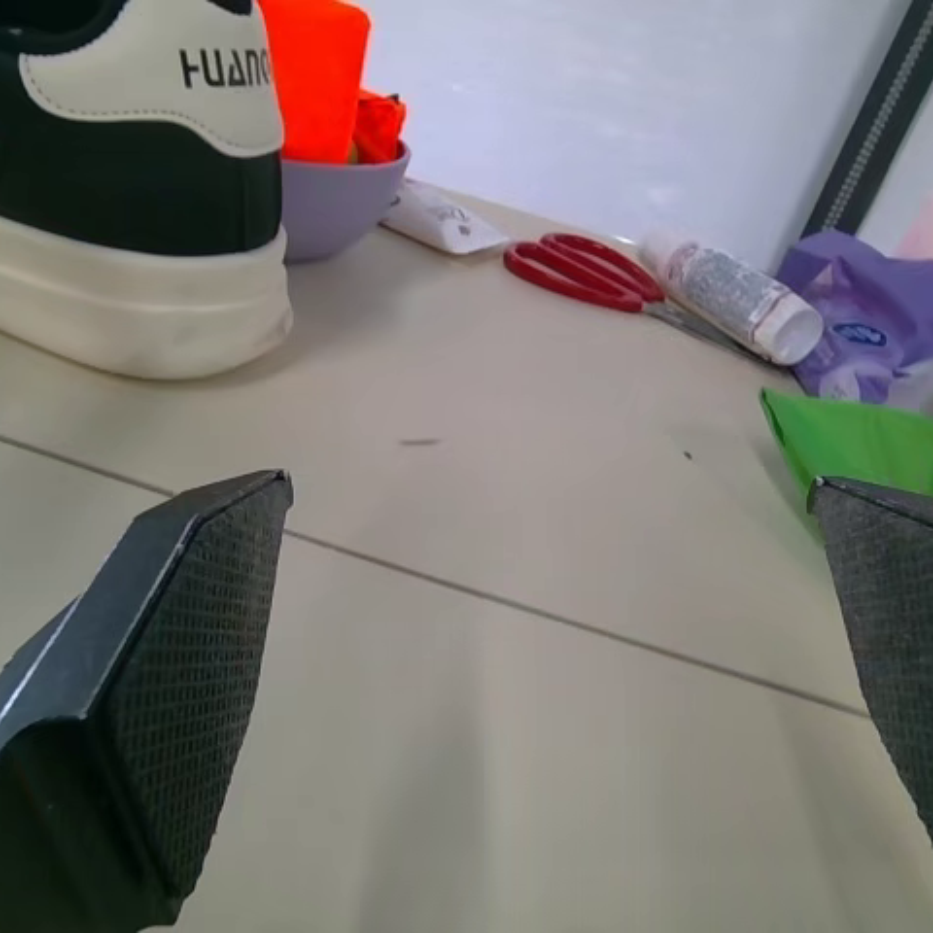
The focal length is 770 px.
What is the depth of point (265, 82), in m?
0.258
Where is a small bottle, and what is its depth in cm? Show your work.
Location: (727, 292)
Opposite edges: (712, 324), (748, 264)
Apparent span = sqrt((748 - 712)^2 + (324 - 264)^2) = 70 px
Real span ≈ 4.1 cm
Depth = focal length * real span / apparent span = 770 * 4.1 / 70 = 45.1 cm
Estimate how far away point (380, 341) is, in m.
0.340
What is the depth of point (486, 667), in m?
0.189
